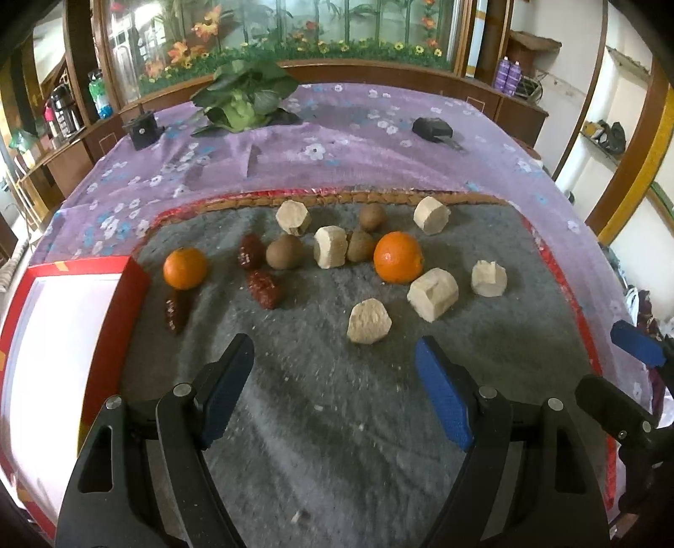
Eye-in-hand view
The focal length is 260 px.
Compare the pale chunk with the purple-clothed worktop: which one is closer to the camera? Reply in plain English.
The pale chunk, it seems.

If you measured straight from the grey mat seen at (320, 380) to the purple-clothed worktop seen at (337, 139) with a ruler, what would you get? Reply in plain English.
Best guess: 10.4 in.

What's the pale chunk's width? Reply in plain English.
I'd say 1.0 in.

